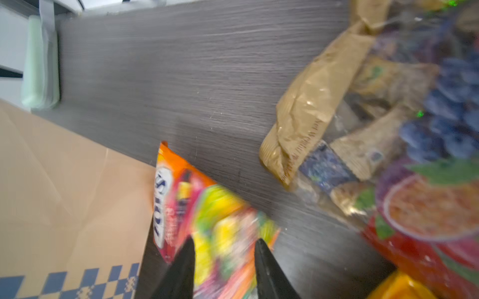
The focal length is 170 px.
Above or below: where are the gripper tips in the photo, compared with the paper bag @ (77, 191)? below
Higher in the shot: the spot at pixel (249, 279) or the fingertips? the fingertips
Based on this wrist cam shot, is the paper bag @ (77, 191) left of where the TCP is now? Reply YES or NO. YES
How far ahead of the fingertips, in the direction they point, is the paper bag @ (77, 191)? around 5.0 cm
